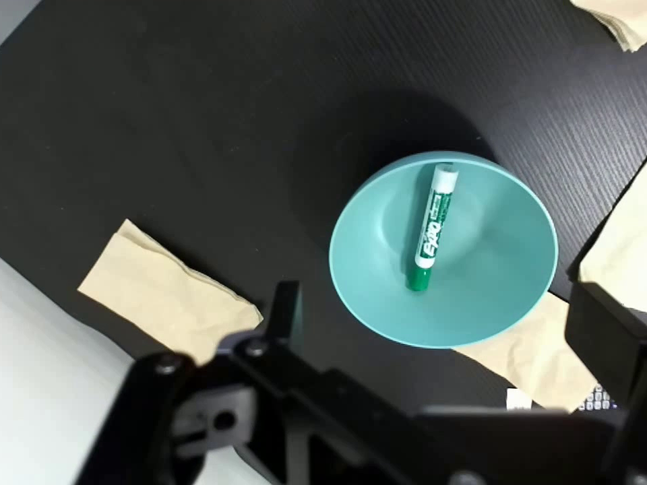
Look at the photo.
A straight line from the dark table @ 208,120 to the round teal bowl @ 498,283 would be 28.2 centimeters long.
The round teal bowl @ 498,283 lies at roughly 42.8 centimeters from the camera.
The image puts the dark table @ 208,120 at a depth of 40.7 centimeters.
